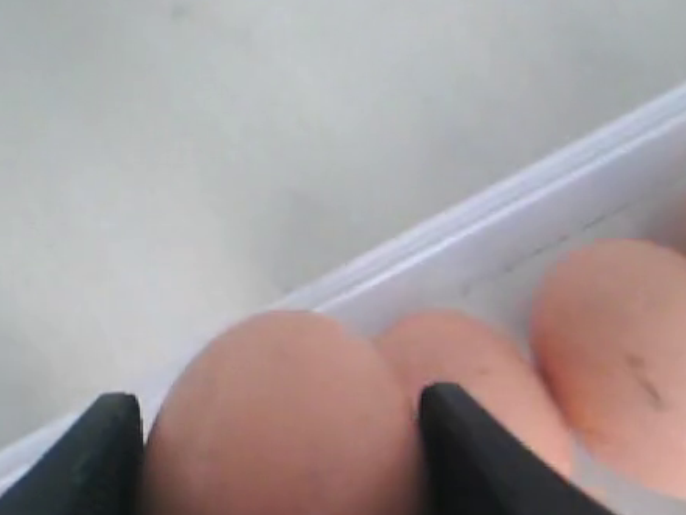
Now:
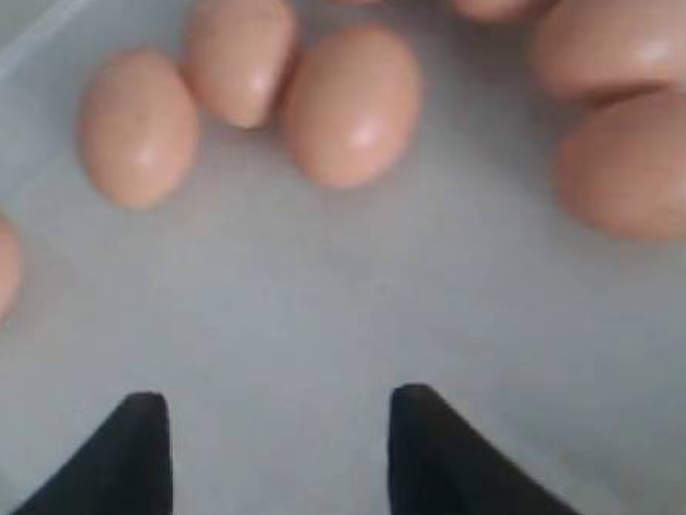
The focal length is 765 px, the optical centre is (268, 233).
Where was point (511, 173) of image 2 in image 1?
out of view
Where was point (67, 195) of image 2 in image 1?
hidden
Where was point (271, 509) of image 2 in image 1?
out of view
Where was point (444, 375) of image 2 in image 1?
out of view
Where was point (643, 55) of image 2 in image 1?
out of view
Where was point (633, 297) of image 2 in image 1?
out of view
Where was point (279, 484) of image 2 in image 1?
out of view
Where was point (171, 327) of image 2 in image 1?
out of view
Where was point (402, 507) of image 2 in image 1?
on the gripper
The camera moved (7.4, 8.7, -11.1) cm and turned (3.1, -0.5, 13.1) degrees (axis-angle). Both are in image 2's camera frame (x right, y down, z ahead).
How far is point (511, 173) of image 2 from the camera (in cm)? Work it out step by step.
In image 1: out of view, so can't triangulate
Estimated depth ≈ 26.7 cm
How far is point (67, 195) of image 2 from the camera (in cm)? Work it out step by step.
In image 1: hidden, so can't triangulate
Estimated depth ≈ 30.4 cm
